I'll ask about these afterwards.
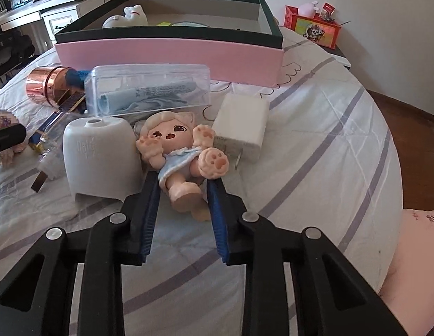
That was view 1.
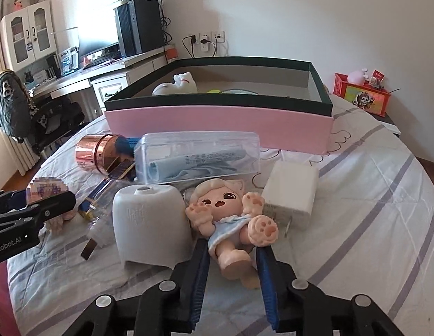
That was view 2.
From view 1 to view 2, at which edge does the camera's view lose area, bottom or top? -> Bottom
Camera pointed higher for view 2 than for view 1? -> Yes
